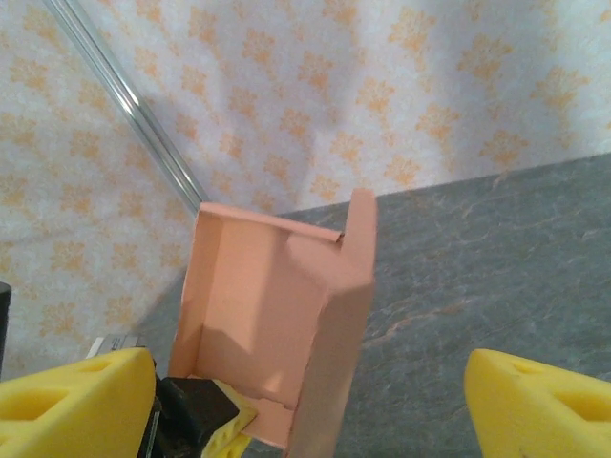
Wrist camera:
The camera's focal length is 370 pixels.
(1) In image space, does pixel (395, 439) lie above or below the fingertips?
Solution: below
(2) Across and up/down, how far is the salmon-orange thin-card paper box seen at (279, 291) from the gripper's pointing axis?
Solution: 2.3 cm left, 9.4 cm down
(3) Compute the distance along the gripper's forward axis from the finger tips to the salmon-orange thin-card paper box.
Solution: 16.1 cm
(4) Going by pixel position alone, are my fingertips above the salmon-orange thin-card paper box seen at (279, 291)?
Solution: no
